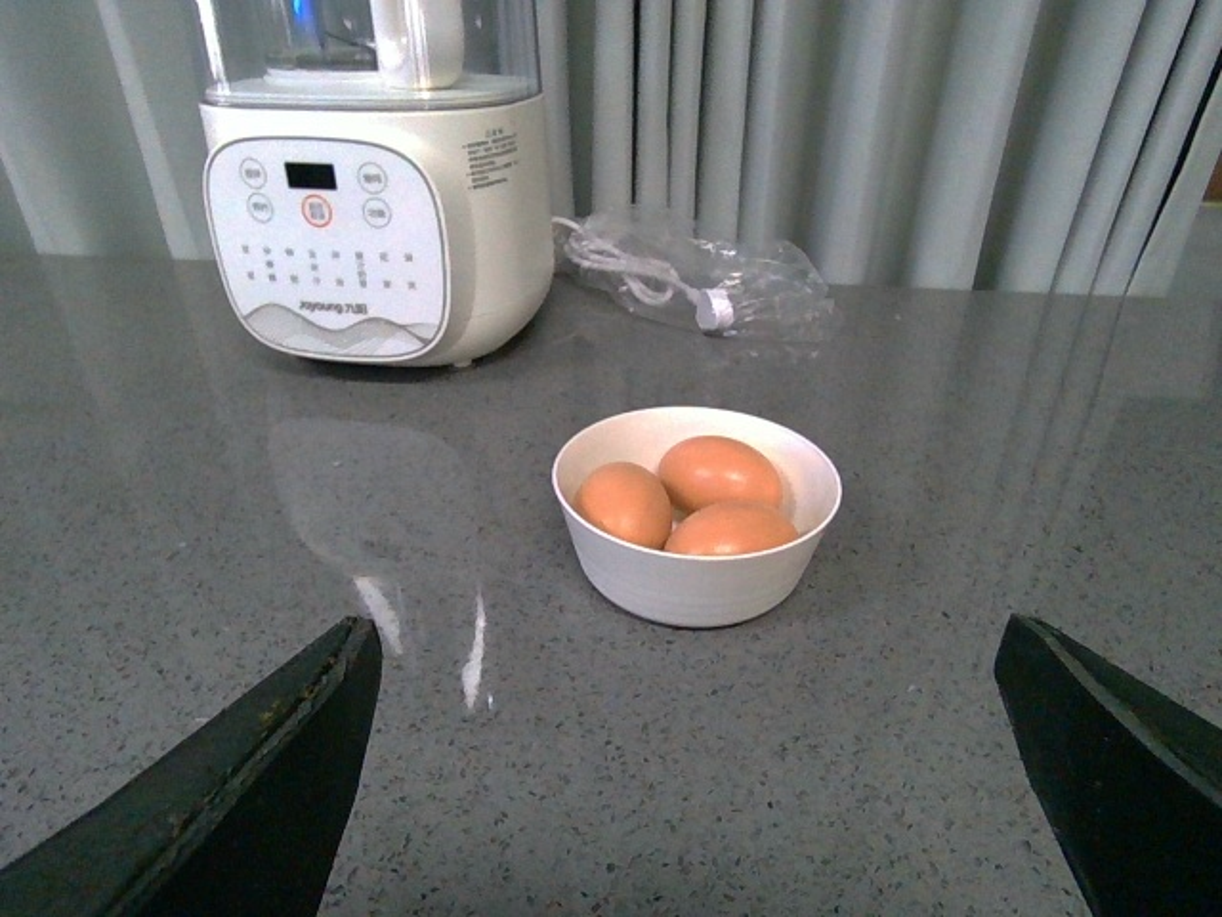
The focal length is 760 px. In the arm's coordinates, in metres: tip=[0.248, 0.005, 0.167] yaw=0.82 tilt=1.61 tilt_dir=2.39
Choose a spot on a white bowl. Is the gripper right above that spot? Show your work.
White bowl: at (697, 574)
Going straight down, the gripper lands: below the image
Error right in the image ≈ 0.020 m
Error up in the image ≈ 0.146 m
Image right, in the arm's axes = (cos(yaw), sin(yaw)) = (cos(0.82), sin(0.82)) = (0.682, 0.731)
Image up, in the arm's axes = (-sin(yaw), cos(yaw)) = (-0.731, 0.682)
Move = error right × image right + error up × image up = 0.020 × (0.682, 0.731) + 0.146 × (-0.731, 0.682) = (-0.093, 0.114) m
New position = tip + move = (0.248, 0.005) + (-0.093, 0.114) = (0.155, 0.119) m
Length of the move = √((-0.093)² + 0.114²) = 0.147 m
Lined up (within 0.02 m)? 0.147 ≥ 0.02, so no
